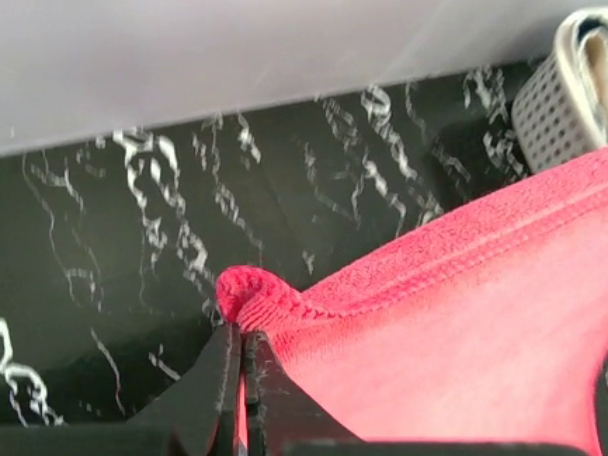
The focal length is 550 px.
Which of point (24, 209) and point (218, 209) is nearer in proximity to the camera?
point (24, 209)

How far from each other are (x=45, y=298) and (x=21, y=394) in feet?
0.193

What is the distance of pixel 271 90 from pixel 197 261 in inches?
5.92

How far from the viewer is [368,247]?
432 mm

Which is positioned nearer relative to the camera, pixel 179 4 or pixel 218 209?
pixel 179 4

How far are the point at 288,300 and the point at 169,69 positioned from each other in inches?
9.85

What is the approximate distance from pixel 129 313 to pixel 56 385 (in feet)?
0.200

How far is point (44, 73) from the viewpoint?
29.9 centimetres

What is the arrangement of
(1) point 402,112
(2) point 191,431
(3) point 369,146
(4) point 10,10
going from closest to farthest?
(2) point 191,431, (4) point 10,10, (3) point 369,146, (1) point 402,112

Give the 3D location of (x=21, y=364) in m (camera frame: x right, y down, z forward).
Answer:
(-0.163, 0.078, 0.296)

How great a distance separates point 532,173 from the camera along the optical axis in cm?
54.0

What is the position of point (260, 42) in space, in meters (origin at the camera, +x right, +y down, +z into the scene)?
(-0.029, -0.121, 0.369)

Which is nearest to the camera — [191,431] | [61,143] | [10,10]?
[191,431]

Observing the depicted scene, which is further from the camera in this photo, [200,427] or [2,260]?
[2,260]

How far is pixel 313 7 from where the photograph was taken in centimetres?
36.1

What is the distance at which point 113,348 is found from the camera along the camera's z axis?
1.052ft

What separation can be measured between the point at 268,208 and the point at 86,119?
140 millimetres

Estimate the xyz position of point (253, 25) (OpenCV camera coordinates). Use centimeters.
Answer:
(-3.2, -12.5, 34.8)

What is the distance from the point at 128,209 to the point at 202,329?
0.095 metres

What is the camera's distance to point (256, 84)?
0.414m

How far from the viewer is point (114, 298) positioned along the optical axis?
0.334 m

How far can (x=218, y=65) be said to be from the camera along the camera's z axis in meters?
0.370

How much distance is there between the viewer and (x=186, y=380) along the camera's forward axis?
3.96 inches
